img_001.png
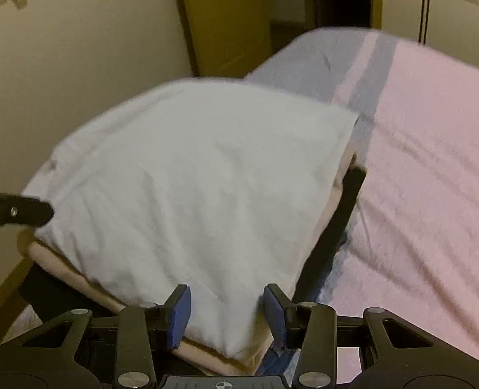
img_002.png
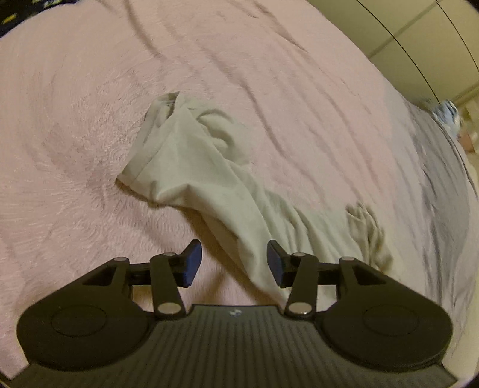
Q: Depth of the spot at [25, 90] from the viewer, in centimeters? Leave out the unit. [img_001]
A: 89.8
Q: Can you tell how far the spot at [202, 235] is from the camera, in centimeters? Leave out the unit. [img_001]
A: 18.5
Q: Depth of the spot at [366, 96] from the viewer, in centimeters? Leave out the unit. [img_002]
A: 55.6
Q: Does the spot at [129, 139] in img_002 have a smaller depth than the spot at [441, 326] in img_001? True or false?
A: True.
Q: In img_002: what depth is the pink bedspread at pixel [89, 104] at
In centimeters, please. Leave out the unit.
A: 18.7
